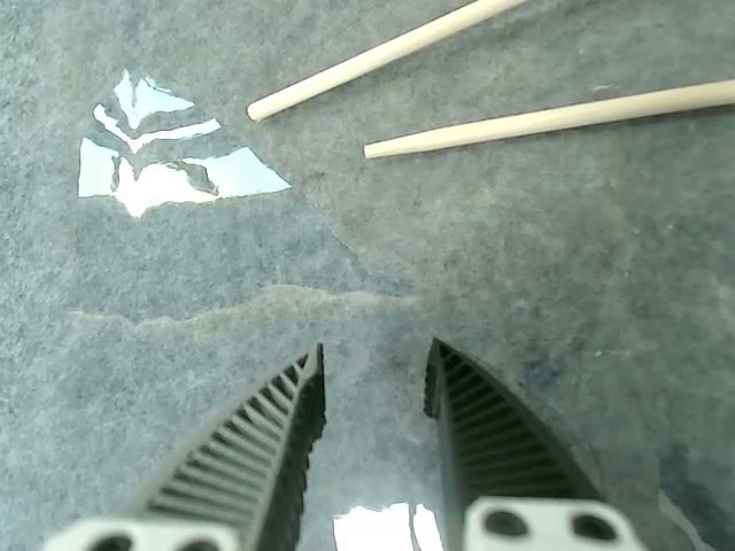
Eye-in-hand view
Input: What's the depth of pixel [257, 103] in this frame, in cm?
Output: 17.7 cm
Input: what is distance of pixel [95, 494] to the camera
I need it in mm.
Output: 170 mm
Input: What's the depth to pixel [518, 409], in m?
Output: 0.100 m
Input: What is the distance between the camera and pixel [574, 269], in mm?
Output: 137 mm
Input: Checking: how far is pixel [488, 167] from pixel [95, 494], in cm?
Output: 16.2 cm
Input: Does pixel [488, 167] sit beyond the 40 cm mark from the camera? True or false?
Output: false
